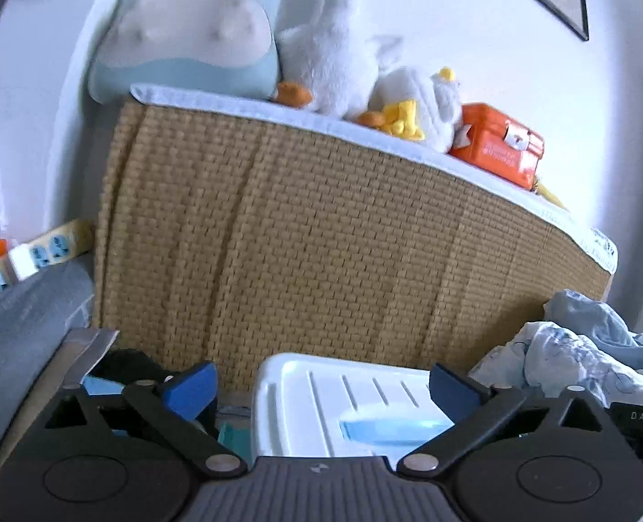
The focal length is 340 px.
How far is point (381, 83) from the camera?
0.536 metres

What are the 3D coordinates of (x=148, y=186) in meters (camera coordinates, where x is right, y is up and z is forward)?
(-0.229, 0.102, 0.402)

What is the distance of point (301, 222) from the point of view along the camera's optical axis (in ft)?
1.516

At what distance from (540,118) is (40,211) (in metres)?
1.084

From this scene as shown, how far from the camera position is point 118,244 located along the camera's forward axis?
1.336 ft

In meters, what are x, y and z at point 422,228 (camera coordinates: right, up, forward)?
(0.156, 0.051, 0.510)

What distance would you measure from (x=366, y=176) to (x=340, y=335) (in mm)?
239

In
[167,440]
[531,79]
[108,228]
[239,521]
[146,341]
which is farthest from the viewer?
[531,79]

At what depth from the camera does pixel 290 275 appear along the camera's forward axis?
1.548 feet

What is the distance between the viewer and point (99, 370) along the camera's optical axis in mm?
328

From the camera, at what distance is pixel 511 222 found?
0.550 m

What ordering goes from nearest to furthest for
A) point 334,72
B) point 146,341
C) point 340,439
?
point 340,439 → point 146,341 → point 334,72

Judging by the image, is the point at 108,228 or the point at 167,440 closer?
the point at 167,440

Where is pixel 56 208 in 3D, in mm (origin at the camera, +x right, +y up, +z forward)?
(-430, 94, 422)

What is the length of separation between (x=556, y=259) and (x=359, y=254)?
0.464 meters

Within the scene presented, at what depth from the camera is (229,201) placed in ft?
1.423

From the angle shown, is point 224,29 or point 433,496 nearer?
point 433,496

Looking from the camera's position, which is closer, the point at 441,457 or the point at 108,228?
the point at 441,457

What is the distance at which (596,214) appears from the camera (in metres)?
0.833

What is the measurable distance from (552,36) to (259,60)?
85.2 cm

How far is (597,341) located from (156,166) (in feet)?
2.341

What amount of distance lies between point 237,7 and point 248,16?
0.086ft

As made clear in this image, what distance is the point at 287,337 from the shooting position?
1.593 feet
